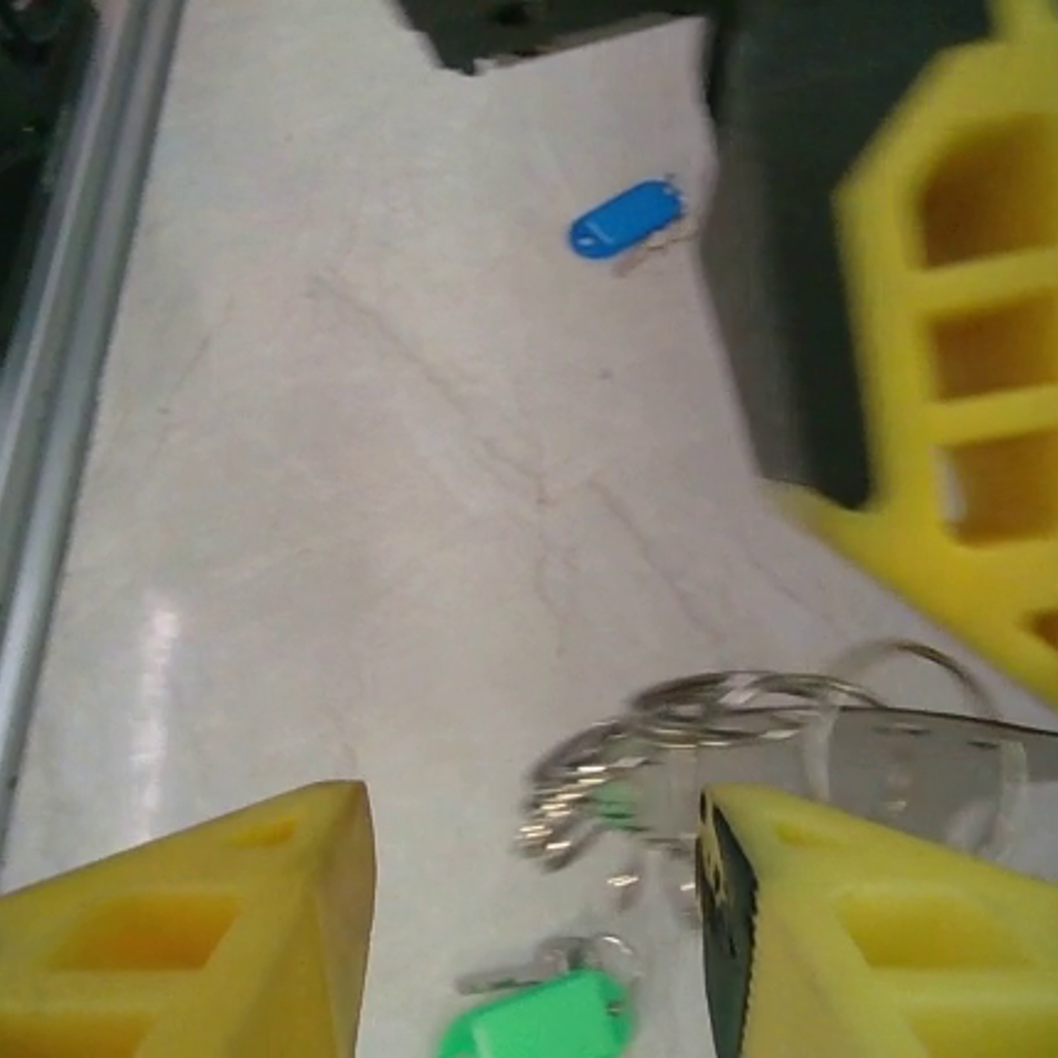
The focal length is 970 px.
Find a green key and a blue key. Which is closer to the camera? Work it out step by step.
Green key: at (573, 1014), depth ≈ 23.4 cm
Blue key: at (639, 213), depth ≈ 36.6 cm
Compare the depths: 23.4 < 36.6
Answer: green key
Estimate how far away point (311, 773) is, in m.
0.269
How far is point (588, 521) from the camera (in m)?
0.307
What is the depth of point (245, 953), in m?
0.062
